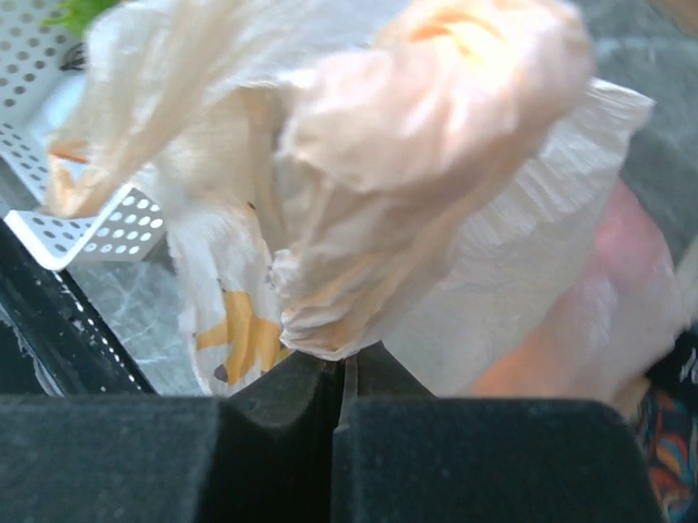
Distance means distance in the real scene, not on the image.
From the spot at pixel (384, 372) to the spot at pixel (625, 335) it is 243 millimetres.
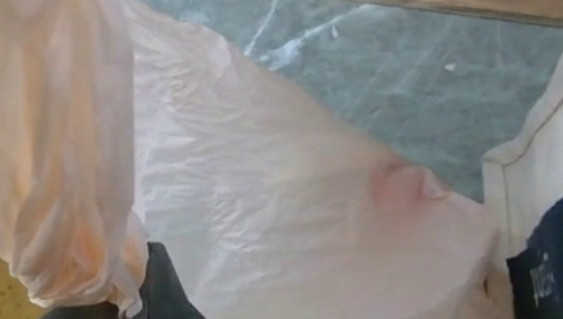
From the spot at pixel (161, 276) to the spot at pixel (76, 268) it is 21 millimetres.
